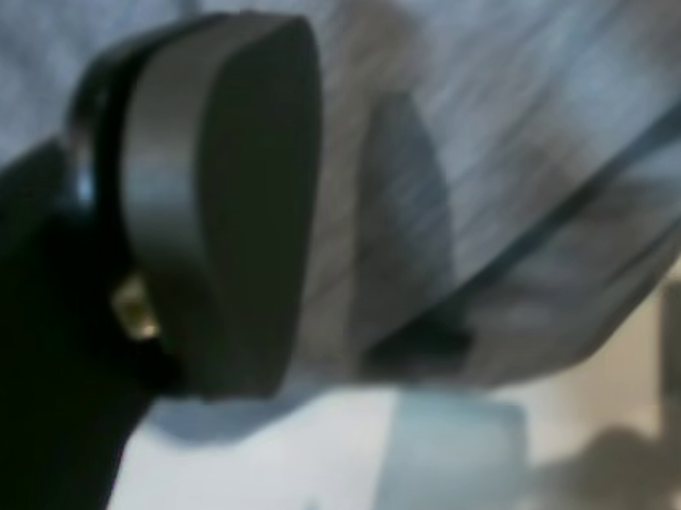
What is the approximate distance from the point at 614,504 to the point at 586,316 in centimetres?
3.9

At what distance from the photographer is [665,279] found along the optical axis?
17.0 cm

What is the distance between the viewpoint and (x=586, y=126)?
163mm

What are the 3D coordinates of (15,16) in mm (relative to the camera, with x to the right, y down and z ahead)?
(-84, -65, 257)

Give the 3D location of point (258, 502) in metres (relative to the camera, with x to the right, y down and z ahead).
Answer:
(-0.017, 0.059, 0.232)

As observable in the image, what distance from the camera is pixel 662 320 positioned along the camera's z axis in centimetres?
17.0

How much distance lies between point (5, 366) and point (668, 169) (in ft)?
0.417

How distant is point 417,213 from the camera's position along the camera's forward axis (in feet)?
0.609

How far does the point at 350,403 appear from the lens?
8.45 inches

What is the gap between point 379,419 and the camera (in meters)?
0.210

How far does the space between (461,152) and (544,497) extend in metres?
0.076

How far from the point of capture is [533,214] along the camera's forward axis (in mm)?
172

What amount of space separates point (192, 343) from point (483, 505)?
127 mm

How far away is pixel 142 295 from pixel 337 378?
0.430 ft

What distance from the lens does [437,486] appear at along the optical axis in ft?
0.665

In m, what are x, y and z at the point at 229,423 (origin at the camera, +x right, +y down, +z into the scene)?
(-0.025, 0.041, 0.237)

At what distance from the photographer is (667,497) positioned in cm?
17.3

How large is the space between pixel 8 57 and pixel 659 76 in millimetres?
181
